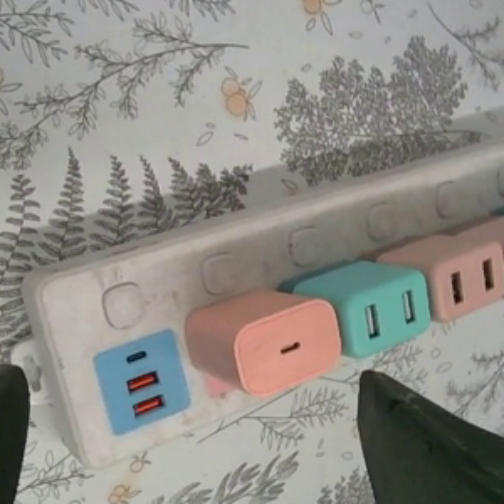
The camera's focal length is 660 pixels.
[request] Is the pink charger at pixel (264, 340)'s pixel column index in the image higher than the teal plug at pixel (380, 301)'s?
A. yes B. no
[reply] B
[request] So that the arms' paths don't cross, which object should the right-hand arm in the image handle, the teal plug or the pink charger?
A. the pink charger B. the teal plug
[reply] B
